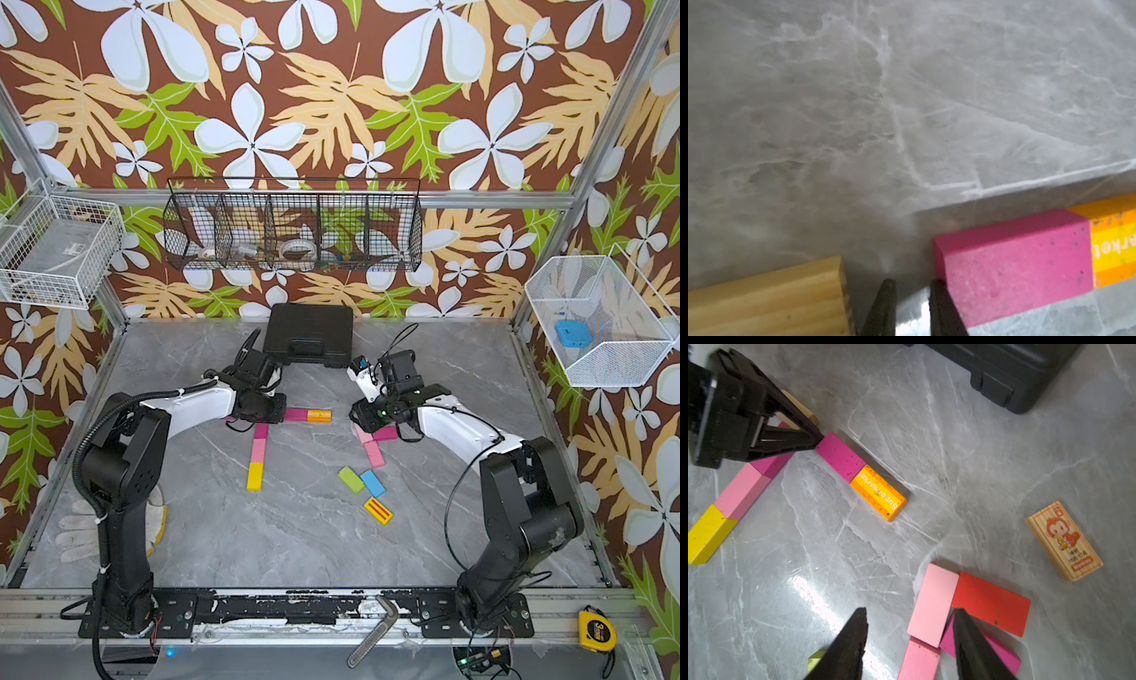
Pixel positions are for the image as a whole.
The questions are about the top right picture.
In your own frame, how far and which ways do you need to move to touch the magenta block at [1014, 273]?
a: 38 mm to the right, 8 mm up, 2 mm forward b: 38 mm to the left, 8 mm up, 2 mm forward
a: 38 mm to the right, 8 mm up, 2 mm forward

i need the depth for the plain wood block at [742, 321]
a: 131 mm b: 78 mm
b: 78 mm

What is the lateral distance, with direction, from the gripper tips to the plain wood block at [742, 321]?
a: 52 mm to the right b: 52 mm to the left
b: 52 mm to the left

